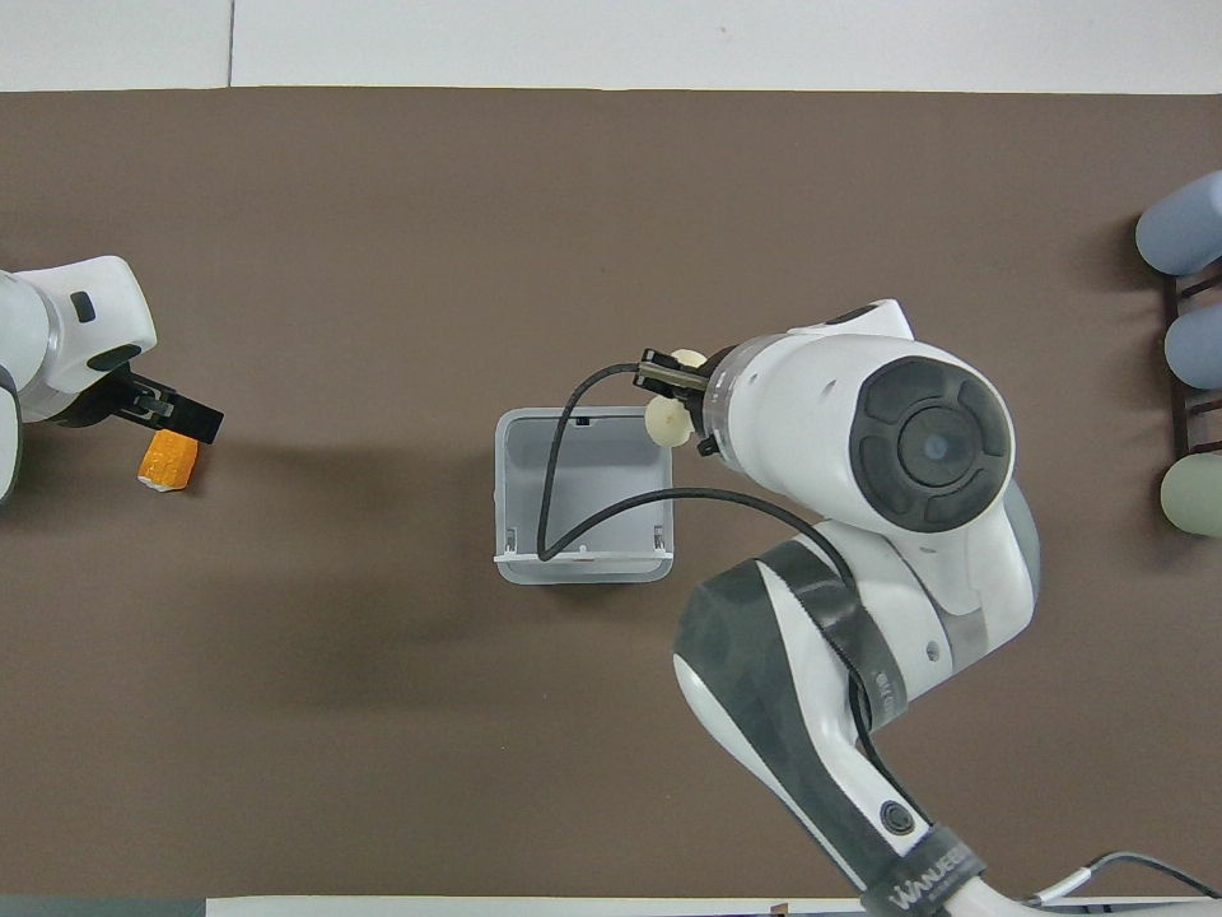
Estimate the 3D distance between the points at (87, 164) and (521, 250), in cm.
45.2
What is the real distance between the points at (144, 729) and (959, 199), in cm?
94.9
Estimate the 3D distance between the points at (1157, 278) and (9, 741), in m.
1.193
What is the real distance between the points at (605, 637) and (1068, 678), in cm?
44.7
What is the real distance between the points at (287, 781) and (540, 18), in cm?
80.5
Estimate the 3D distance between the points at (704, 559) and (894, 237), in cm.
37.9
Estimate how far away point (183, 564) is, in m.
0.842
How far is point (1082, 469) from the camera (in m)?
0.849
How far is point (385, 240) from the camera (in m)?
0.883
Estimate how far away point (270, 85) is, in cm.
89.9
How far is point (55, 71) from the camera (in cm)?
91.3
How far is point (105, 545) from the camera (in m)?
0.846
